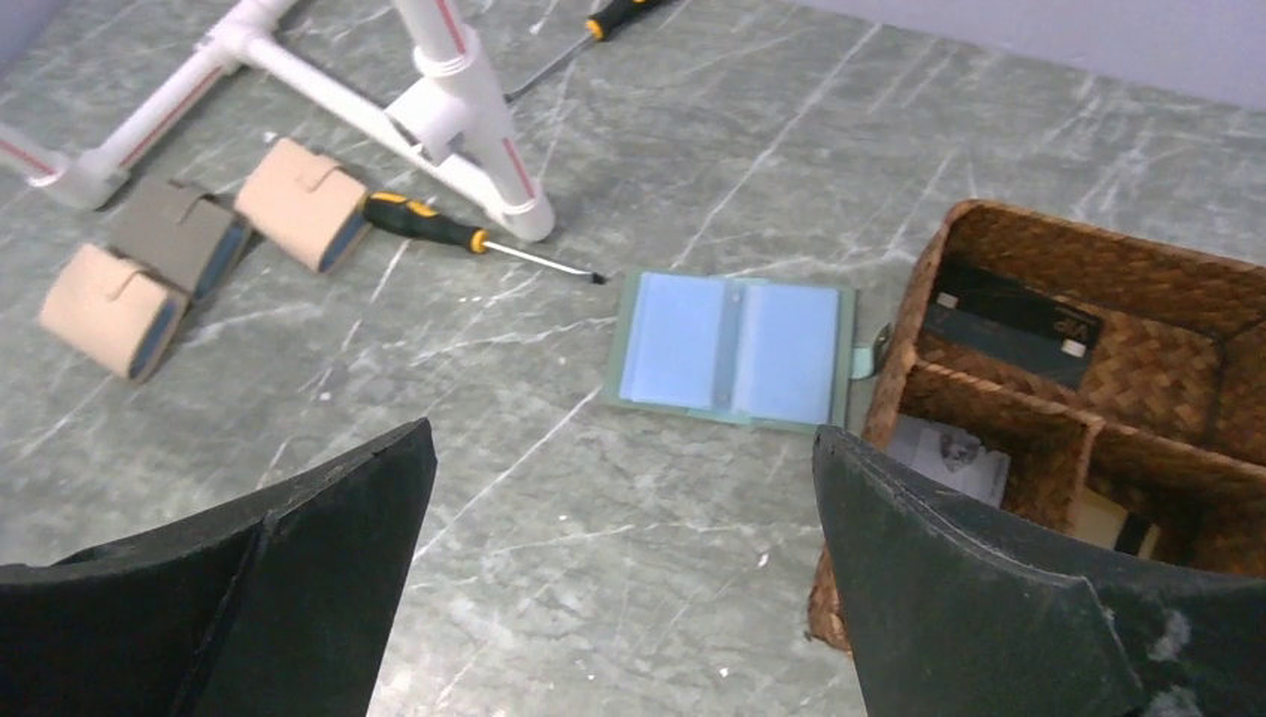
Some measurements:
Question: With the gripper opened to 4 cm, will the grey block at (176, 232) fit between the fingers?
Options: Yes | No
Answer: No

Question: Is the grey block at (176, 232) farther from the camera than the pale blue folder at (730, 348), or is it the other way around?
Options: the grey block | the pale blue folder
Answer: the grey block

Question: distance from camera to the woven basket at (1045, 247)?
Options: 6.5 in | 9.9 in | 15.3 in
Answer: 15.3 in

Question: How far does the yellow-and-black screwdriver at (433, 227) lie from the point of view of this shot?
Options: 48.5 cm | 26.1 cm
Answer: 48.5 cm

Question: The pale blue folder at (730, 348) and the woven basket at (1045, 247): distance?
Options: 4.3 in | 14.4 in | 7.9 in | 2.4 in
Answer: 7.9 in

